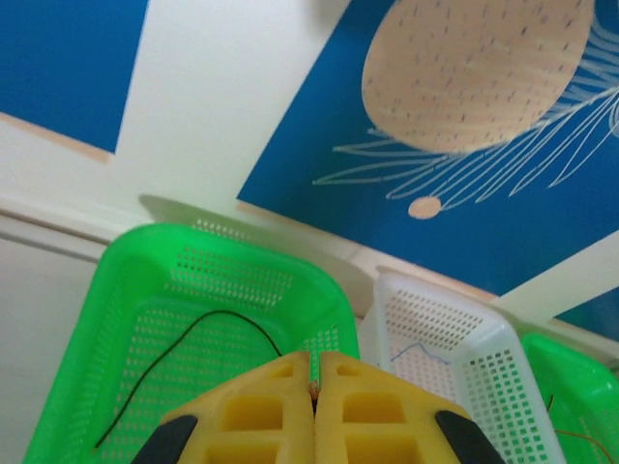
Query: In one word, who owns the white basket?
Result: Unknown
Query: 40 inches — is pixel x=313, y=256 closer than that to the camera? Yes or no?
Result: Yes
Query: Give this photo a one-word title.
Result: Baskets
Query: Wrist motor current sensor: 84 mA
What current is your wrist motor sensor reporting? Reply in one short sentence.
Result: My wrist motor current sensor reads 84 mA.
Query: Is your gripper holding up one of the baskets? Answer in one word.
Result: No
